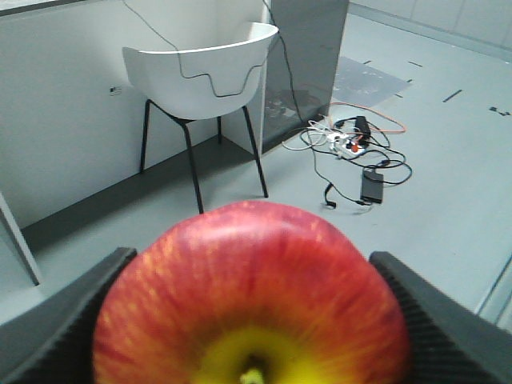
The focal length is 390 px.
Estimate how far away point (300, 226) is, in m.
0.095
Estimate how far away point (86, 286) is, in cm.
9.7
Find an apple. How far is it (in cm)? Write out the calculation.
Position in the image: (253, 292)
Endpoints: (108, 292), (391, 292)
Apparent size = 391 - 108 = 283 px
True size ≈ 6.7 cm
Depth = focal length * true size / apparent size = 390 * 6.7 / 283 = 9.2 cm
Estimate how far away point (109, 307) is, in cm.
9.0
